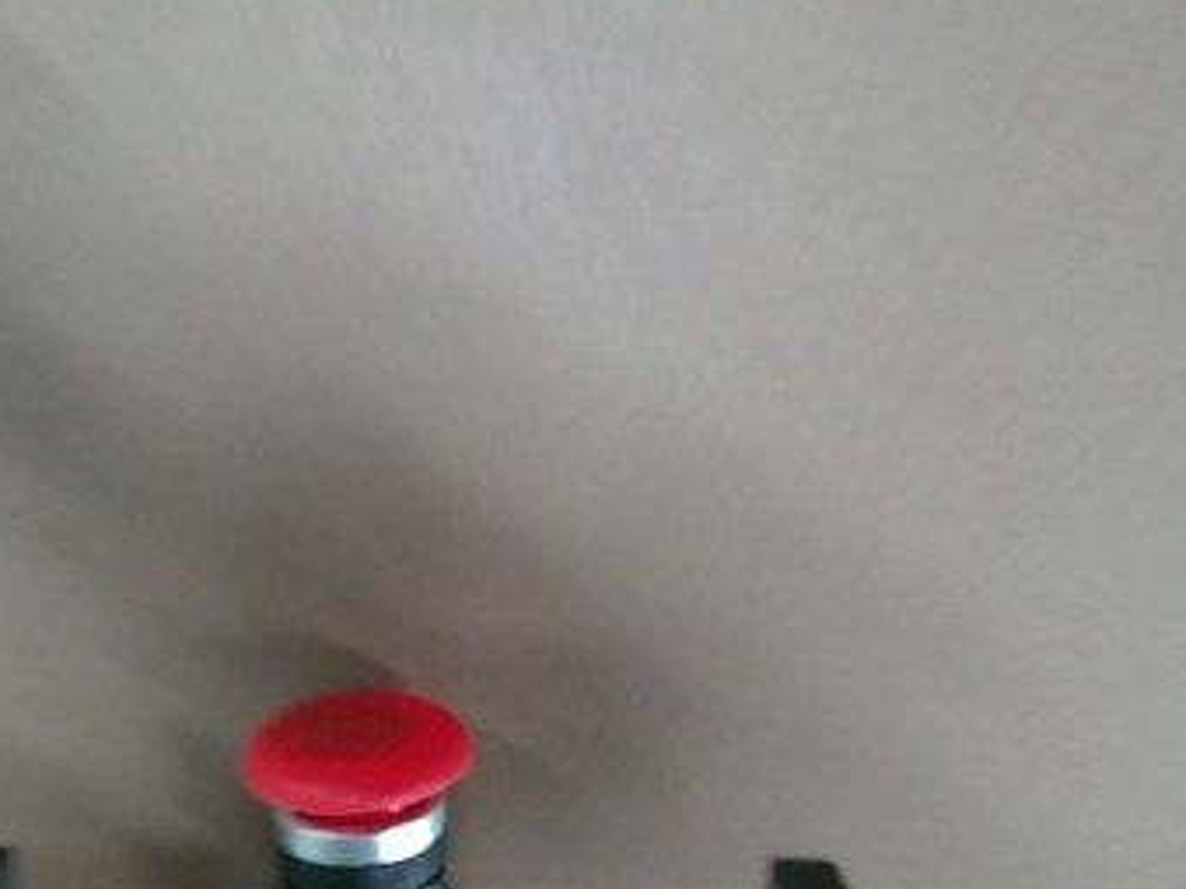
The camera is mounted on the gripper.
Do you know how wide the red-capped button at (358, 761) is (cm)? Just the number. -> 2.5
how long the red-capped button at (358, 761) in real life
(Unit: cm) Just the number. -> 3.8
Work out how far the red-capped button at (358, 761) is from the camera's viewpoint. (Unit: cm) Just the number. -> 22.4
